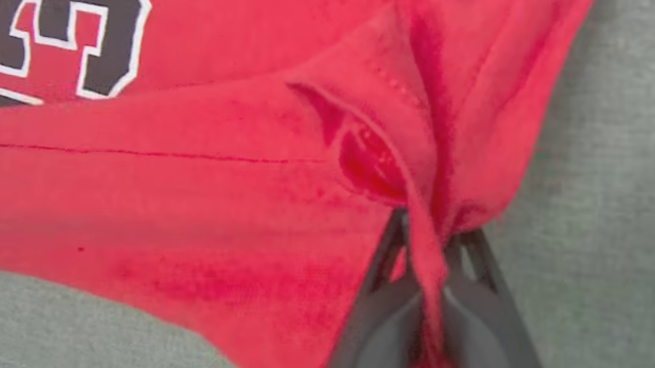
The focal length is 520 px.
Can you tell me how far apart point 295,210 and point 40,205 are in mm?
97

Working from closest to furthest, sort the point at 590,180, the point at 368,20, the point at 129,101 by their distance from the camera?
the point at 590,180
the point at 368,20
the point at 129,101

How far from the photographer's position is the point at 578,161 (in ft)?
0.419

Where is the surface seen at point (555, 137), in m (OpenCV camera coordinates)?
(0.061, -0.013, 0.130)

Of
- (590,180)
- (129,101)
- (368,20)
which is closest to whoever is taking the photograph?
(590,180)

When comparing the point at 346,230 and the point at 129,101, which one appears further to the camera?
the point at 129,101

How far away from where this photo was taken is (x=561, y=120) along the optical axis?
0.425ft

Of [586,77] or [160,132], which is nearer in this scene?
[586,77]

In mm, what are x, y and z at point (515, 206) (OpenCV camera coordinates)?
(51, 6, 134)

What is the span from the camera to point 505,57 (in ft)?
0.419

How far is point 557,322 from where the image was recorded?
129mm

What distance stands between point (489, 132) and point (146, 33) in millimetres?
124

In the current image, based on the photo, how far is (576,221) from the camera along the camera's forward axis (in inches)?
5.02

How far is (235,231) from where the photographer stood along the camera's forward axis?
0.544 ft

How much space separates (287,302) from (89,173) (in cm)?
8.1

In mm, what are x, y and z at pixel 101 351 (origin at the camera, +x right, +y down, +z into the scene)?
(-82, 62, 207)

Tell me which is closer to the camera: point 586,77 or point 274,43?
point 586,77

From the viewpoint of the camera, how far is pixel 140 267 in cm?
18.9

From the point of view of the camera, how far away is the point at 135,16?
19.0 centimetres

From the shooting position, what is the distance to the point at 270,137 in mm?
160

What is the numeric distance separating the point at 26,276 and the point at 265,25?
0.137 m

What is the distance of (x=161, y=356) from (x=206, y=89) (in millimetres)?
96

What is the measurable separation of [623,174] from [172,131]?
13.7cm
